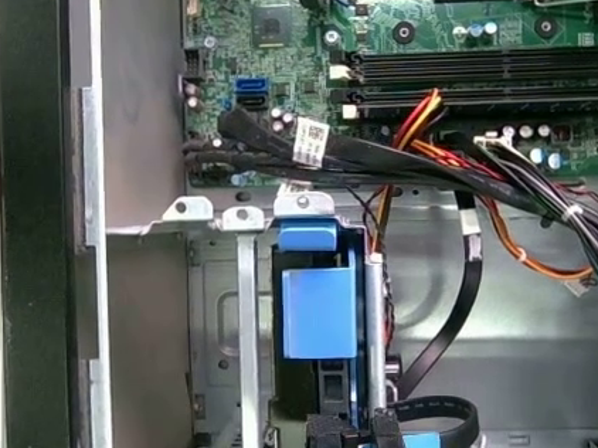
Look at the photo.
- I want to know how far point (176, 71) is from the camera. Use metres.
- 0.300 m.
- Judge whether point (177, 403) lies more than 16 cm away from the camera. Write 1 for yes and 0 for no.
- 1
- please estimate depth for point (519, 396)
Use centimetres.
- 31.1 cm.
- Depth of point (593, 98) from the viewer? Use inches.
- 10.8 in.
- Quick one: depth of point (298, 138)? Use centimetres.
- 23.1 cm.
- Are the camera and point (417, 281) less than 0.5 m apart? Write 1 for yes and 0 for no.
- 1
